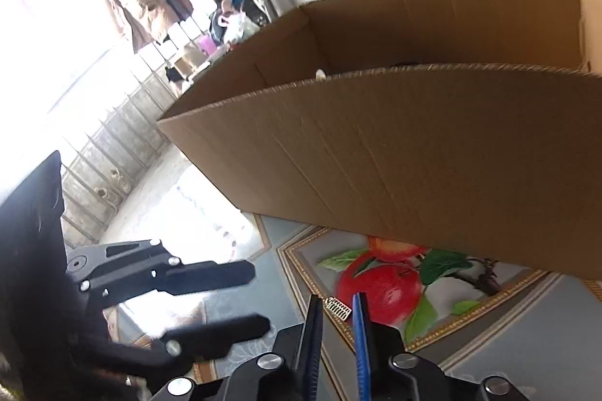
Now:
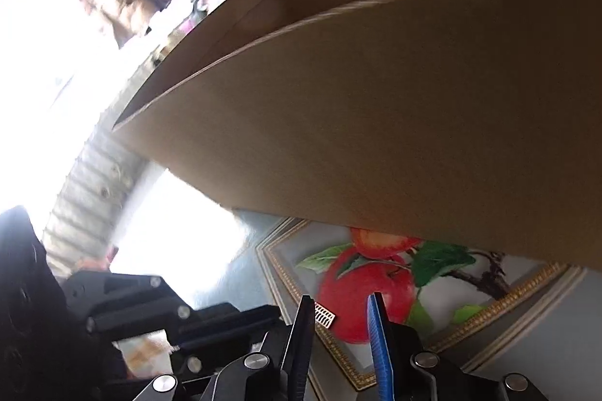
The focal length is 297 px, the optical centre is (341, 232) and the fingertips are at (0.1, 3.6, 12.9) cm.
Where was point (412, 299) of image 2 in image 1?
[419, 294]
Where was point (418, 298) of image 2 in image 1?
[425, 293]
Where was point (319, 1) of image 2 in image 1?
[347, 36]
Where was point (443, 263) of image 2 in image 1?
[446, 266]
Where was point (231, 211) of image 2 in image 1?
[253, 216]
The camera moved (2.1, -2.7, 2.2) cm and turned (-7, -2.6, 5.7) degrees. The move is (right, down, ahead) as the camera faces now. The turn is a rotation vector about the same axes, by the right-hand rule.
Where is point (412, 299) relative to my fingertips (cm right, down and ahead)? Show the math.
In image 1: (419, 294)
Lens distortion: small
Without the rotation = (419, 294) rotated by (7, 2.6, -5.7) degrees = (436, 249)
Parallax in y = 249 - 299 = -50 px
Pixels from centre = 249 - 232 = 17 px
Depth = (focal length × move down - pixels from centre × move ahead) / parallax = (297 × (-2.7) - 17 × 2.2) / (-50) = (-801.9 - 37.4) / (-50) = -839.3 / (-50) = 16.8 cm
Right of the camera ≈ 4.2 cm
Down from the camera ≈ 4.0 cm
Offset = (right, down, depth) - fingertips = (4.2, 4.0, 16.8) - (0.1, 3.6, 12.9) = (4.1, 0.4, 3.9) cm
Would the fingertips close on that exact spot? no
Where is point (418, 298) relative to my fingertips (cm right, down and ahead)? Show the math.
In image 1: (425, 293)
Lens distortion: small
Without the rotation = (425, 293) rotated by (7, 2.6, -5.7) degrees = (442, 247)
Parallax in y = 247 - 298 = -51 px
Pixels from centre = 247 - 232 = 15 px
Depth = (focal length × move down - pixels from centre × move ahead) / parallax = (297 × (-2.7) - 15 × 2.2) / (-51) = (-801.9 - 33) / (-51) = -834.9 / (-51) = 16.4 cm
Right of the camera ≈ 4.5 cm
Down from the camera ≈ 3.8 cm
Offset = (right, down, depth) - fingertips = (4.5, 3.8, 16.4) - (0.1, 3.6, 12.9) = (4.4, 0.2, 3.5) cm
Would the fingertips close on that exact spot? no
